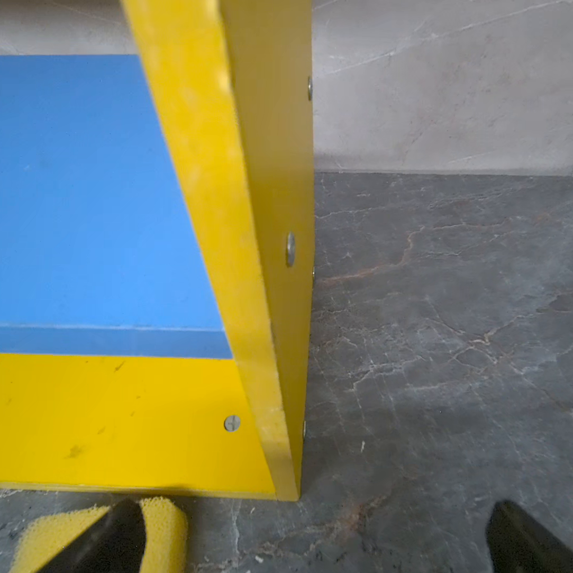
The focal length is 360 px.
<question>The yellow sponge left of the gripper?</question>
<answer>yes</answer>
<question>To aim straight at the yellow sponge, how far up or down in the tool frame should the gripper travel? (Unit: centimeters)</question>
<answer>down: 7.3 centimetres</answer>
